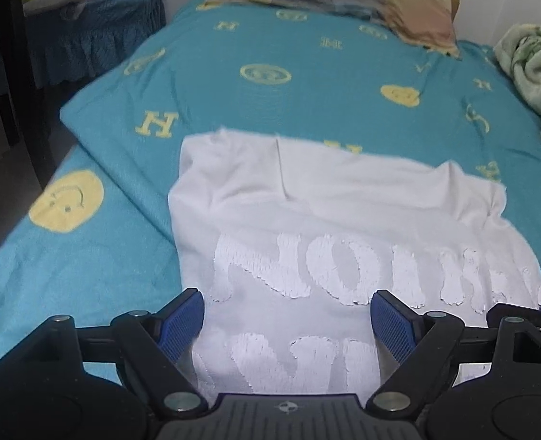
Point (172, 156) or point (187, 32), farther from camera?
point (187, 32)
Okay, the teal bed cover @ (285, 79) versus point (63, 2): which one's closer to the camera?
teal bed cover @ (285, 79)
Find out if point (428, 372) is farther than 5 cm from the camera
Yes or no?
Yes.
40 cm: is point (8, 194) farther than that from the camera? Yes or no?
Yes.
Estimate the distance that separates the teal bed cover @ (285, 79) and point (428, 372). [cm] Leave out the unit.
46.6
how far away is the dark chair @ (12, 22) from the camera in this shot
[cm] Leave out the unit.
47.9
